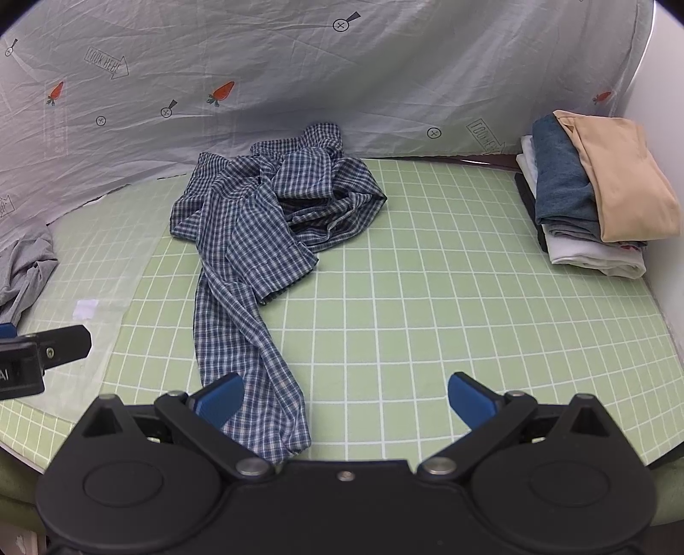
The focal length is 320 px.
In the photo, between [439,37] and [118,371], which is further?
[439,37]

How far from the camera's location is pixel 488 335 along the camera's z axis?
0.380m

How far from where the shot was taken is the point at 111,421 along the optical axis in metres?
0.069

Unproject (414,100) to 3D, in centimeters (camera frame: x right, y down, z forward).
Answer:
(12.5, -37.9, 52.8)

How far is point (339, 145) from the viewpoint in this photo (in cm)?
56.7

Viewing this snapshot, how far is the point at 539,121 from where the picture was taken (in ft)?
1.522

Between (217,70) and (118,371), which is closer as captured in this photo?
(118,371)

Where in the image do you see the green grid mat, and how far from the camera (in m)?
[406,299], 0.412 m

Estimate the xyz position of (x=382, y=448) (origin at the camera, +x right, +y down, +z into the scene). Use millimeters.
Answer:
(33, 157, 301)

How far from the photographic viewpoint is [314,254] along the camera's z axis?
0.457 metres

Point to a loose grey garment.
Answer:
(26,265)

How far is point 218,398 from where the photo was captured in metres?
0.103

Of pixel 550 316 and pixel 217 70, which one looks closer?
pixel 550 316

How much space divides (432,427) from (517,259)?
0.308 metres

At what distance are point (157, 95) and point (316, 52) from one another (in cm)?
34.4

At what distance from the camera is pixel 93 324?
380 mm

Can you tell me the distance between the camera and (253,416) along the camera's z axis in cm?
30.7

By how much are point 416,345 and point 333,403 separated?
12.0 centimetres

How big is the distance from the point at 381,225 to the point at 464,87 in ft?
1.071

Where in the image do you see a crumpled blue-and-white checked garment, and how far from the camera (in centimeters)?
(265, 214), 42.8 centimeters
